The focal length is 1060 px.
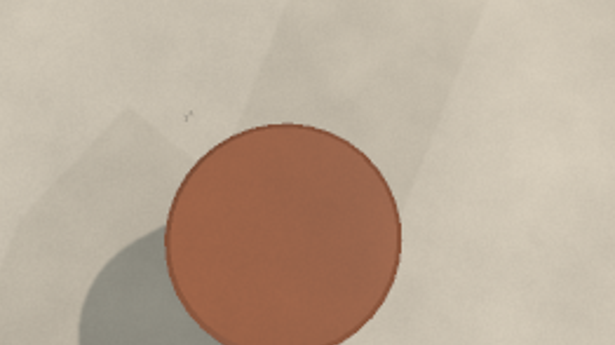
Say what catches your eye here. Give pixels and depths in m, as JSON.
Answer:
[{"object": "cylinder", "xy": [282, 242], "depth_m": 0.233}]

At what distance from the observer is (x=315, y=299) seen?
23.1cm

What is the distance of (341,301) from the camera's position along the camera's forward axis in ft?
0.76

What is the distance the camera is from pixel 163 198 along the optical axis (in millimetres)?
299

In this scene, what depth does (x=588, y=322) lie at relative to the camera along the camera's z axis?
29.7cm

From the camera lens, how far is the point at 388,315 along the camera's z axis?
0.970 ft
